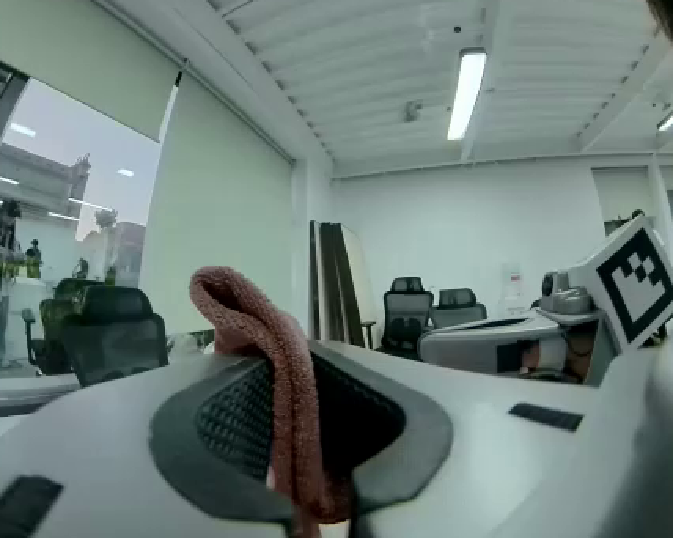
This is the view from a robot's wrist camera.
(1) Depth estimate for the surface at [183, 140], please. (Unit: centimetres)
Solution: The depth is 121.0 cm.
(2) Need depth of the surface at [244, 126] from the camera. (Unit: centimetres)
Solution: 181.3 cm, roughly.
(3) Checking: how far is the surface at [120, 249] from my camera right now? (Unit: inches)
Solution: That's 38.1 in.
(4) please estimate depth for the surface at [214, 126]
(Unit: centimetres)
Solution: It's roughly 146.3 cm from the lens.
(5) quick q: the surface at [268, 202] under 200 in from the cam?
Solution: Yes
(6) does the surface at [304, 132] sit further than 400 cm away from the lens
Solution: No
